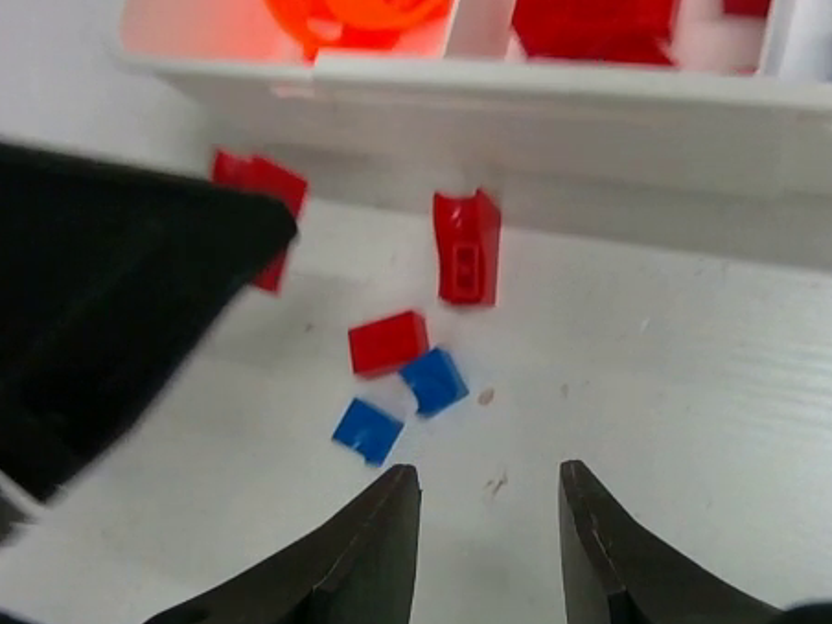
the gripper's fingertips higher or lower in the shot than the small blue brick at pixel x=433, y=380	Lower.
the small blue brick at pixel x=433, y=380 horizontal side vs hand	Left.
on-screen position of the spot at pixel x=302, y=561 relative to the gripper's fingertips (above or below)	Below.
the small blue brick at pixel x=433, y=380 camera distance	9 inches.
